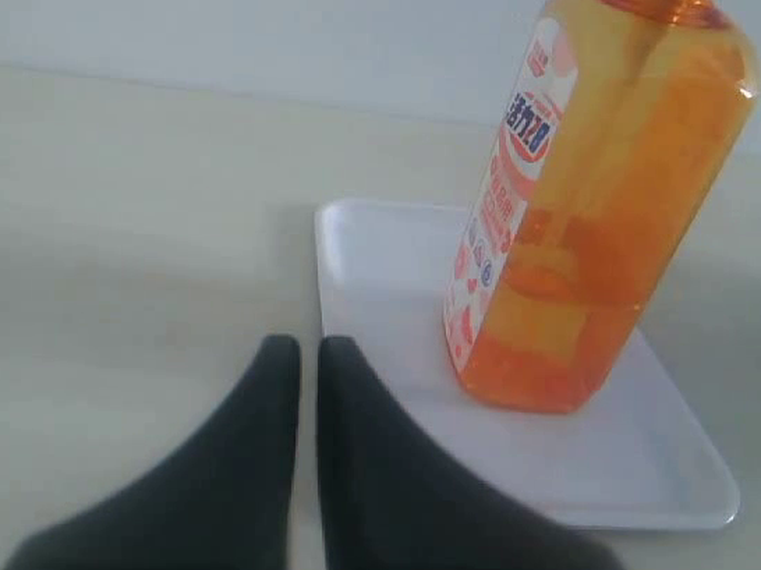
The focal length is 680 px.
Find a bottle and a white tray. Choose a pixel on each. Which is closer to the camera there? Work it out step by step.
Bottle: at (633, 99), depth: about 27.6 cm
White tray: at (630, 461), depth: about 34.6 cm
Compare the depths: 27.6 < 34.6
Closer to the camera: bottle
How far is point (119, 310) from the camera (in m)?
0.394
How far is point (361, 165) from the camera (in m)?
0.583
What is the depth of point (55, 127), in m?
0.566
